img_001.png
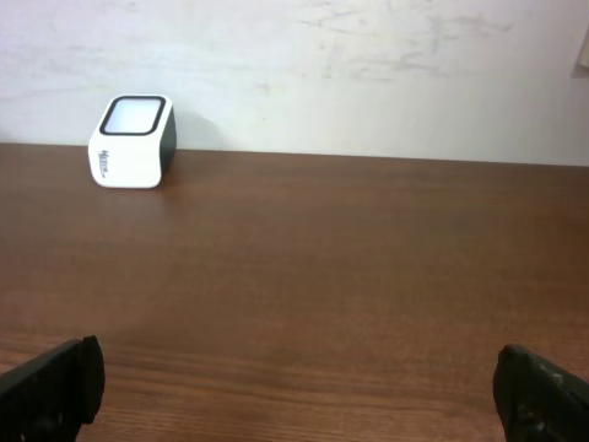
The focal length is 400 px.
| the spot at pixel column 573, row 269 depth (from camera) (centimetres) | 38.8 |
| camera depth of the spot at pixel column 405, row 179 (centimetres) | 54.3 |
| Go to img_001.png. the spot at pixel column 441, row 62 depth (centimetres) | 53.0 |
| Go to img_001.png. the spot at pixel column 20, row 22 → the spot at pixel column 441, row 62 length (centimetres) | 58.0 |
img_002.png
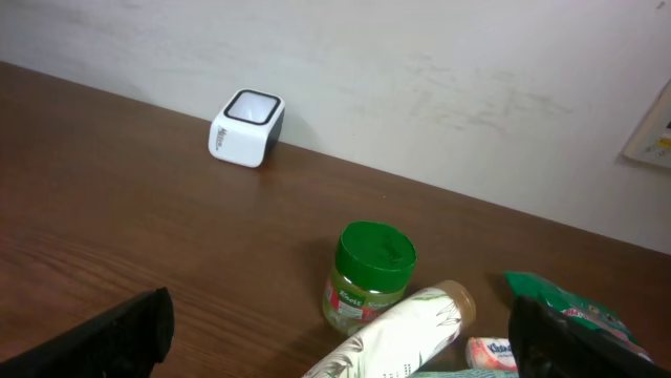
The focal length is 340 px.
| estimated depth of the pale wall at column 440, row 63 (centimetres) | 52.7 |
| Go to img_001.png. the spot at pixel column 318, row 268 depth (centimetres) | 38.1 |
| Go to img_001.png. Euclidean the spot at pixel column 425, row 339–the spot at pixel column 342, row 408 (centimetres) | 9.2 |
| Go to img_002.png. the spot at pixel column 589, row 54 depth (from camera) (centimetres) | 47.8 |
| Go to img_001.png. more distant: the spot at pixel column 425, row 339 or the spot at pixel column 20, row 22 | spot at pixel column 20, row 22 |
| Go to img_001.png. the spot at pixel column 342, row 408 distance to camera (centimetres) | 26.0 |
